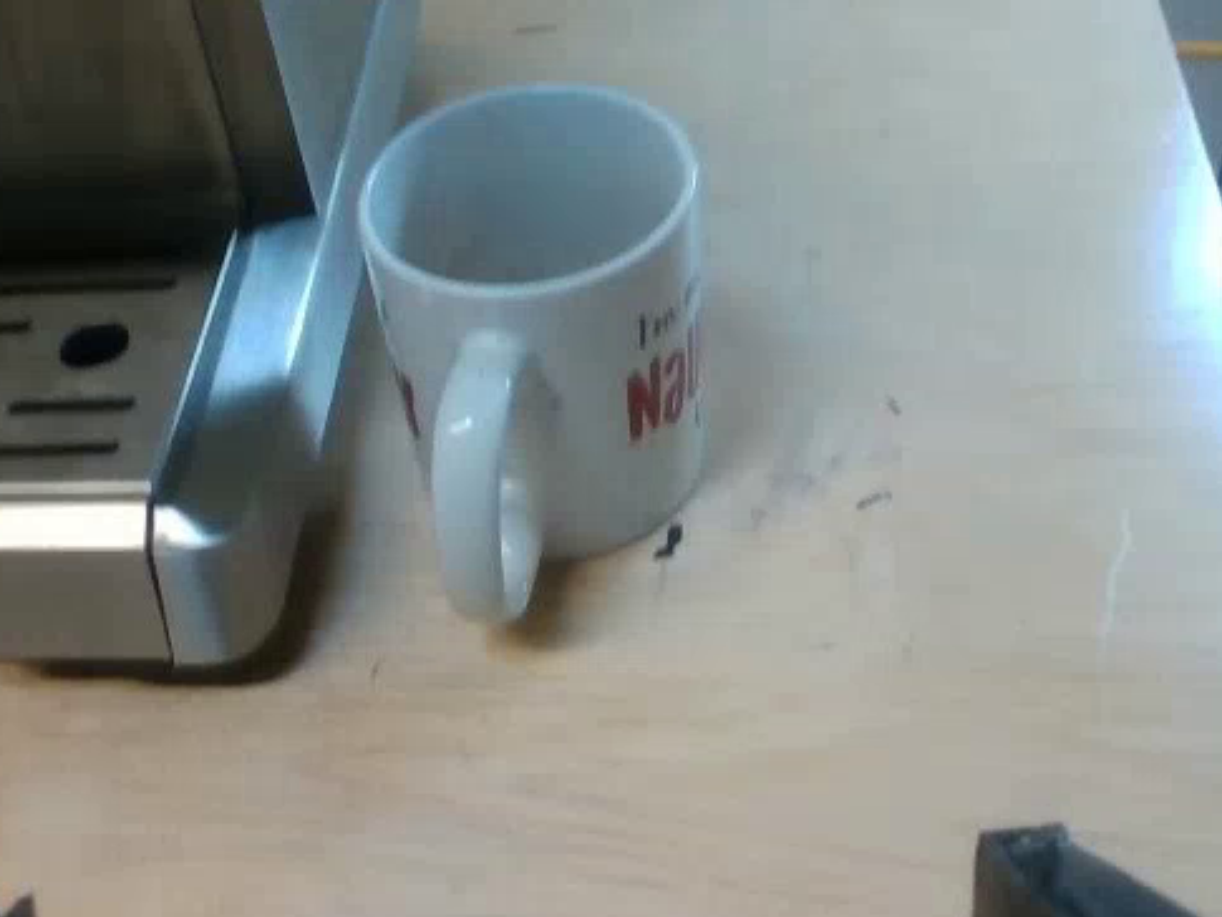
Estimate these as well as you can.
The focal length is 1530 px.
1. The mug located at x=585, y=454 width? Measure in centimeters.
around 7.7 centimeters
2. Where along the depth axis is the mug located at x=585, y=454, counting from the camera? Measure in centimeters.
around 38.5 centimeters
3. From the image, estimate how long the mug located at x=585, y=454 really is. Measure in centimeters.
around 12.1 centimeters
